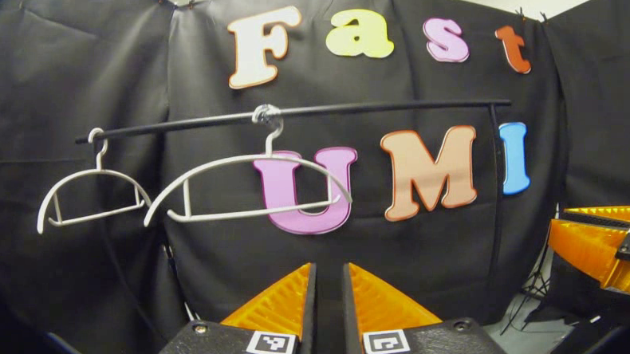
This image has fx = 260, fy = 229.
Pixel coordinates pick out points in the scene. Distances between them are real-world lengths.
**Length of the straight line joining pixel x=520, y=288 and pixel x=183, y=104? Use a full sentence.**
Pixel x=520, y=288 and pixel x=183, y=104 are 94.3 cm apart.

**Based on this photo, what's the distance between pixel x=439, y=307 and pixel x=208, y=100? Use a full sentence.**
The estimated distance from pixel x=208, y=100 to pixel x=439, y=307 is 77.9 cm.

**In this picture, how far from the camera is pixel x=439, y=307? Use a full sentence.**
The z-distance from the camera to pixel x=439, y=307 is 52.9 cm.

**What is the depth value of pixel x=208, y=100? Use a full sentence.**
Looking through the camera, pixel x=208, y=100 is about 46.3 cm away.

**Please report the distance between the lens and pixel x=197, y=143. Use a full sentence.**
The z-distance from the camera to pixel x=197, y=143 is 46.0 cm.

